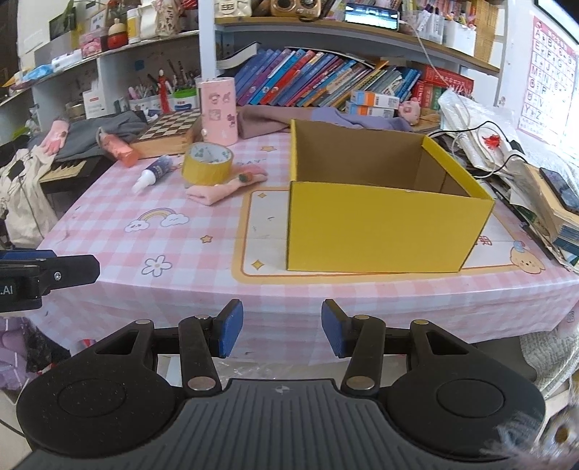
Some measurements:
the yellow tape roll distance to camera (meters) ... 0.400
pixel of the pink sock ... (x=224, y=190)
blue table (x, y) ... No blue table in view.
